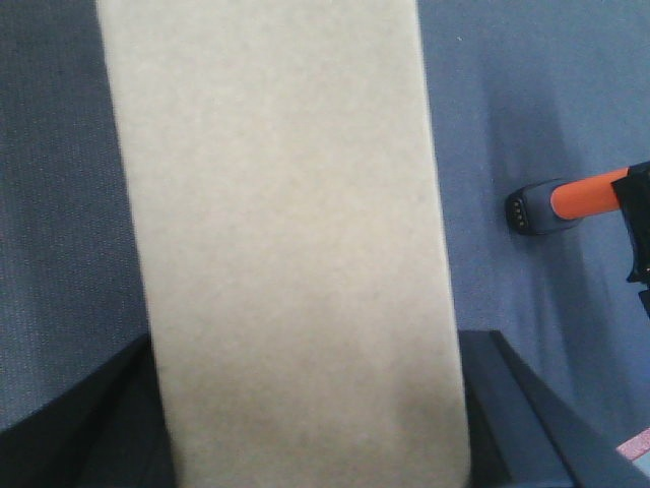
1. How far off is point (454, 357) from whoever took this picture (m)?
0.079 metres.
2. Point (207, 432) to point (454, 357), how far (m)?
Approximately 0.041 metres.
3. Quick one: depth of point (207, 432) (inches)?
Roughly 3.1 inches from the viewpoint.
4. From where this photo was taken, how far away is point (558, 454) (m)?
Point (558, 454) sits about 0.063 metres away.
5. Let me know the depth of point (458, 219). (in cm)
Depth: 43.0 centimetres.
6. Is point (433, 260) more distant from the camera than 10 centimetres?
no
